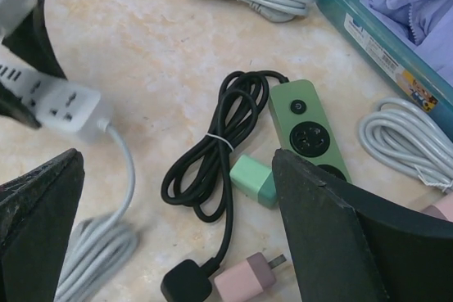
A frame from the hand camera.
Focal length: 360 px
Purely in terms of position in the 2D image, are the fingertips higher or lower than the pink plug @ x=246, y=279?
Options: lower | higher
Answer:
higher
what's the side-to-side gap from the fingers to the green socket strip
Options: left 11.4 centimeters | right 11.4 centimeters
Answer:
right 11.4 centimeters
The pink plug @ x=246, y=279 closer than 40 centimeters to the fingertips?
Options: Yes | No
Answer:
Yes
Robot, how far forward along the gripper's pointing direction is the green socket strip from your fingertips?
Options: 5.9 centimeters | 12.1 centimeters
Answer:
12.1 centimeters
